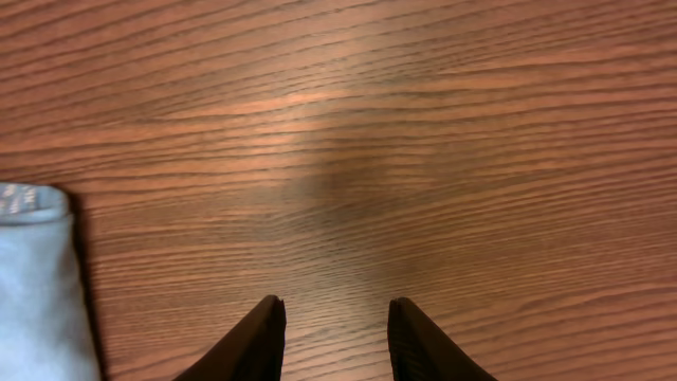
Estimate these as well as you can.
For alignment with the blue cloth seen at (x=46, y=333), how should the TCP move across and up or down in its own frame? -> left by 18.5 cm, then down by 10.3 cm
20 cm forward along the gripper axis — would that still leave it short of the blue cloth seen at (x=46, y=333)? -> no
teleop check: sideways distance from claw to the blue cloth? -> left by 18.5 cm
